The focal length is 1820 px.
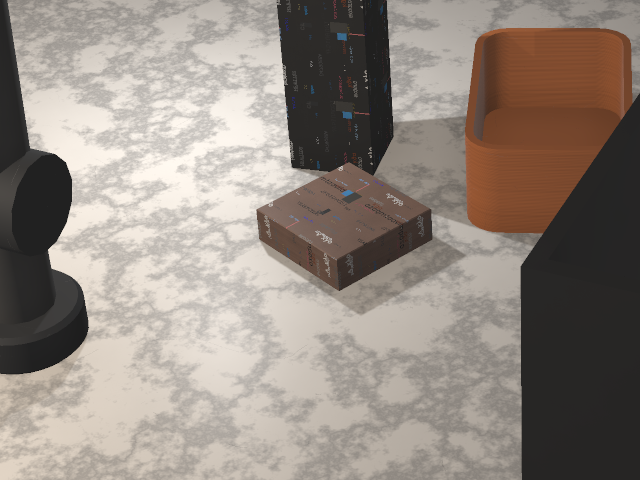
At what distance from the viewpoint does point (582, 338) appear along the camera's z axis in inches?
43.09

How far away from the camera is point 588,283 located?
1.070 meters

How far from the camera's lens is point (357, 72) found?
5.011 ft

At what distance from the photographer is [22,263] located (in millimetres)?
1357

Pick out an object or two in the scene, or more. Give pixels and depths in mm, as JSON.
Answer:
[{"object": "box", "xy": [344, 225], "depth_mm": 1470}]

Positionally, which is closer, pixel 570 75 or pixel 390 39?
pixel 570 75

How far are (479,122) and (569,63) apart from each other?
117 millimetres

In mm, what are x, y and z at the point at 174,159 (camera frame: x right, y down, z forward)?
(-130, -72, 1630)

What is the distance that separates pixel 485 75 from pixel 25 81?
45.5 cm

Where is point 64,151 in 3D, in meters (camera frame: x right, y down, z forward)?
(-0.232, -0.080, 1.654)

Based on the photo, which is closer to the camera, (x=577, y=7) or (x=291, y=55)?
(x=291, y=55)

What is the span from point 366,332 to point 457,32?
19.05 inches

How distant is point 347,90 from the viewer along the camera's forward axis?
1.541m

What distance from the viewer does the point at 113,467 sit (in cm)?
129.4

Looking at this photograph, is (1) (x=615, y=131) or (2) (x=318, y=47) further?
(2) (x=318, y=47)

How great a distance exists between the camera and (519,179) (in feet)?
4.822

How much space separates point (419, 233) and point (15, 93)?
1.201 feet

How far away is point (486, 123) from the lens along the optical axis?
163.9 cm
